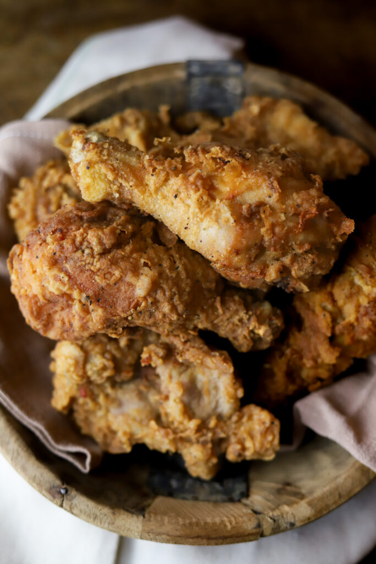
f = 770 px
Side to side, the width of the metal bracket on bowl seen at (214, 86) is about 33 millimetres.
